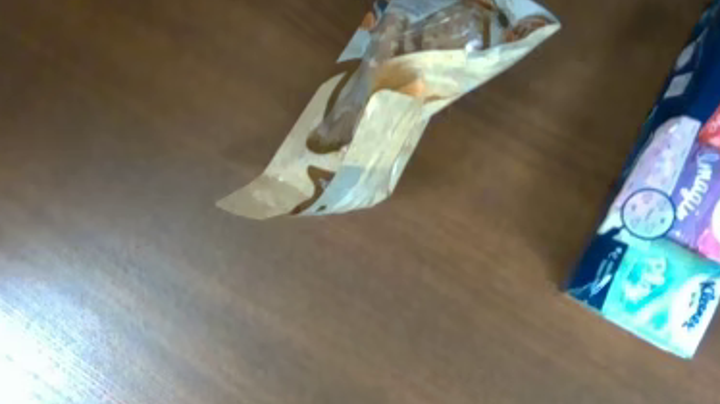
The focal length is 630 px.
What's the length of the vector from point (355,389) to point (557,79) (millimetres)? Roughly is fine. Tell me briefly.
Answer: ~235 mm
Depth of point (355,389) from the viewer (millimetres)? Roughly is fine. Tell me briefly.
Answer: Estimated at 397 mm.
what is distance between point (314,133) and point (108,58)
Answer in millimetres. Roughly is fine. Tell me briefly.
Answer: They're about 161 mm apart.
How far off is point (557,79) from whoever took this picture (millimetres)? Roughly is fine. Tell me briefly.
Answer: 392 mm or so.
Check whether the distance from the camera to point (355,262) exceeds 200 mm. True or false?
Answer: true
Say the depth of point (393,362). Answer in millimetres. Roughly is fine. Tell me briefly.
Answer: It's about 395 mm away.
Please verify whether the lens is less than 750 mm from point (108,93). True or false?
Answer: true
